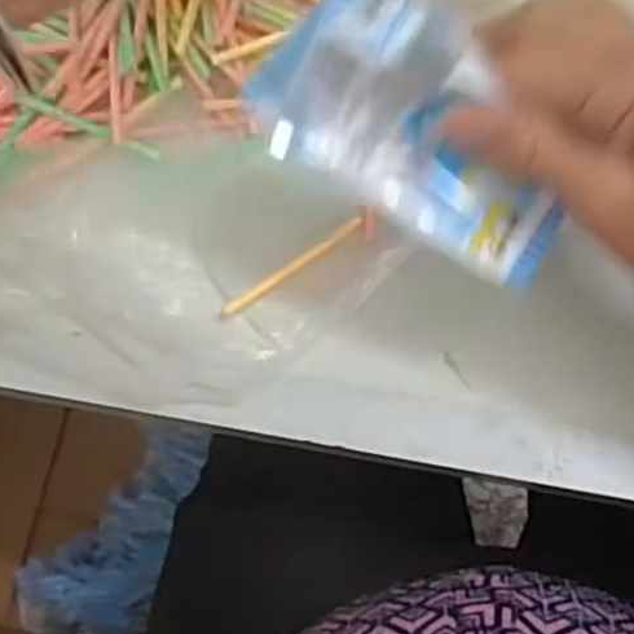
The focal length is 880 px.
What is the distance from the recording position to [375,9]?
0.253 m

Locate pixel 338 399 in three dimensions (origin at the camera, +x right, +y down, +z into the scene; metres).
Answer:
(0.010, 0.032, 0.346)

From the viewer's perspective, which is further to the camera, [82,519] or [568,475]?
[82,519]

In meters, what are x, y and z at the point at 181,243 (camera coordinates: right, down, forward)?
(-0.051, -0.029, 0.363)

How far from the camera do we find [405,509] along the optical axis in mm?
517

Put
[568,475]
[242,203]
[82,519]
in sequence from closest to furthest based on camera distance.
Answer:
[568,475] < [242,203] < [82,519]

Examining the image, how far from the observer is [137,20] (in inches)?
14.68

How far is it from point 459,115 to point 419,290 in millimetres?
97

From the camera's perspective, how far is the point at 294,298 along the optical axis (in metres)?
0.353

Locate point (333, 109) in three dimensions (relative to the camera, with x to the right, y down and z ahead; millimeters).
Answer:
(6, -64, 275)

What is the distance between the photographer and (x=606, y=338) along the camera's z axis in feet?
1.115

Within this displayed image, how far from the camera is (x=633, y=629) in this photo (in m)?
0.365

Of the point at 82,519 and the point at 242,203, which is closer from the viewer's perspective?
the point at 242,203

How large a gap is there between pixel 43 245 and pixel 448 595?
0.222 metres

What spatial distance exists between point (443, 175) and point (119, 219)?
0.472 feet

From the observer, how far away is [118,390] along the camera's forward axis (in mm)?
352

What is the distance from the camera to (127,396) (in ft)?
1.152

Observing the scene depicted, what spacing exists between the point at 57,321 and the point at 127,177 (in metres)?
0.062

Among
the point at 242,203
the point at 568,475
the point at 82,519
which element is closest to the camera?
the point at 568,475

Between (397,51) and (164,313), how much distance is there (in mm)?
151

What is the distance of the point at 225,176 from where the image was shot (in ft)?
1.192

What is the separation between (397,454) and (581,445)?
2.83 inches
